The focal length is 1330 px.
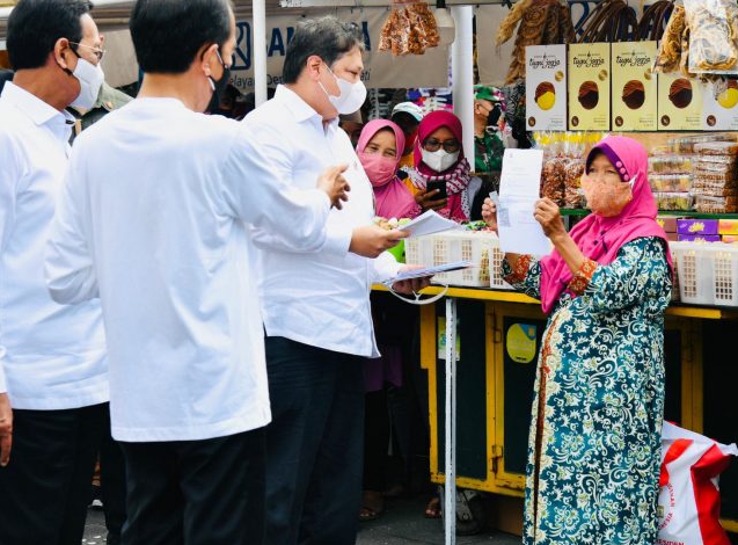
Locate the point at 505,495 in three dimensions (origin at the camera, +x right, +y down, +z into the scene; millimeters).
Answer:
(598, 976, 5808)

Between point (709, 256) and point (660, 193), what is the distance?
971 millimetres

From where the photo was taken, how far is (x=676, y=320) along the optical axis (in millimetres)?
5066

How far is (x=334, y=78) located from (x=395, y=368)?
2140 mm

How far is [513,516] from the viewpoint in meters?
5.88

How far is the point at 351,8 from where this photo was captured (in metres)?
7.64

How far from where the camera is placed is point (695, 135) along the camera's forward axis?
5613 mm

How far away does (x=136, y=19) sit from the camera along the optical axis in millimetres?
3075

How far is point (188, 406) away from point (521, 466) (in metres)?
2.81

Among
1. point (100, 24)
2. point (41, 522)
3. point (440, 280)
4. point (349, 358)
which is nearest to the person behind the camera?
point (41, 522)

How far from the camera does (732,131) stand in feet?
18.1

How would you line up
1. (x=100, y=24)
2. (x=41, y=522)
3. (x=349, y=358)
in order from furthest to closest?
1. (x=100, y=24)
2. (x=349, y=358)
3. (x=41, y=522)

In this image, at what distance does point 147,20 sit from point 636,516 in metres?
2.57

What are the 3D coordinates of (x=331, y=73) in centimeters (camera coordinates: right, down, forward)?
(-12, -65, 435)

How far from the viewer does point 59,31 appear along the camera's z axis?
3.67 m

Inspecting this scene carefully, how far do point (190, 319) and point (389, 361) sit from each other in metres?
3.24

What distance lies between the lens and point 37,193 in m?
3.50

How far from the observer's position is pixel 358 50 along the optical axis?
4456 millimetres

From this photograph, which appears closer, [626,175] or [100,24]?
[626,175]

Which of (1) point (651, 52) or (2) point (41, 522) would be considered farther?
(1) point (651, 52)

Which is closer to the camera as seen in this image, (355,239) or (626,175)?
(355,239)

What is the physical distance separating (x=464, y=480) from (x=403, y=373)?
734mm

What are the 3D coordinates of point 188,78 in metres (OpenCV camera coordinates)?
(-0.42, -0.45, 3.11)
